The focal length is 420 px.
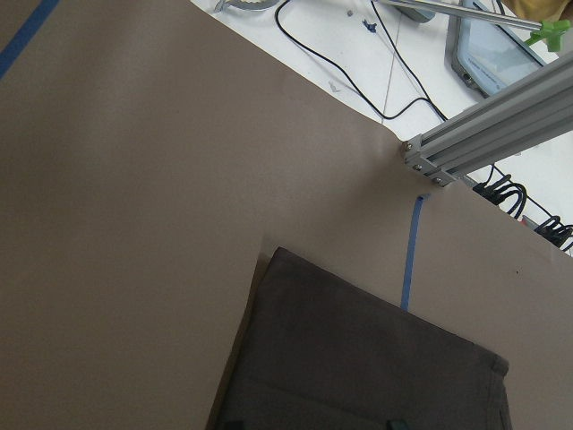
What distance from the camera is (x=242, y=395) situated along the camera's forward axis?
309 mm

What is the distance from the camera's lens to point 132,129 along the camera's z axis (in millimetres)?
329

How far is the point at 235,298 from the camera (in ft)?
1.096

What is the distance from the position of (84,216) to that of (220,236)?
0.335 ft

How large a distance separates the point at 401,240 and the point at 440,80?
450 millimetres

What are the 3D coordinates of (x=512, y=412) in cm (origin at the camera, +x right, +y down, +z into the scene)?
(25.3, 21.9, 46.6)

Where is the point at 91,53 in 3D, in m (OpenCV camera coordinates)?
(-0.154, -0.130, 0.329)

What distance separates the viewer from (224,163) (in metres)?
0.363

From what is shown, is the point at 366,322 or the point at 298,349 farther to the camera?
the point at 366,322

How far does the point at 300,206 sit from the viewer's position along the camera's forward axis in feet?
1.289

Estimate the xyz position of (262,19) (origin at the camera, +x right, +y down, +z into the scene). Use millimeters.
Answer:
(-34, -277, 581)

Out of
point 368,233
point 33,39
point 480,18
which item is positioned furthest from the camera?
point 480,18

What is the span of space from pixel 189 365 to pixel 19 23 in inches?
11.06

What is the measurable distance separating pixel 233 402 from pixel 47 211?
0.187 meters

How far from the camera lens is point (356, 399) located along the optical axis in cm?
36.5

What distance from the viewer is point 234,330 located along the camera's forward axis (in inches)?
12.82

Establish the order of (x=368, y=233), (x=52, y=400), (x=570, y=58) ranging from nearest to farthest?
(x=52, y=400) < (x=570, y=58) < (x=368, y=233)

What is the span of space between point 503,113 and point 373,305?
21.4 centimetres

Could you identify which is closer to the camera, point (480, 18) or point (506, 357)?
point (506, 357)

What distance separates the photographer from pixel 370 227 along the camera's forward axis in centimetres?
43.1

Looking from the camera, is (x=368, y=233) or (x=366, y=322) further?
(x=368, y=233)

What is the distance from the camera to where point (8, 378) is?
247 mm

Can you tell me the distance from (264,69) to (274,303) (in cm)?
23.0
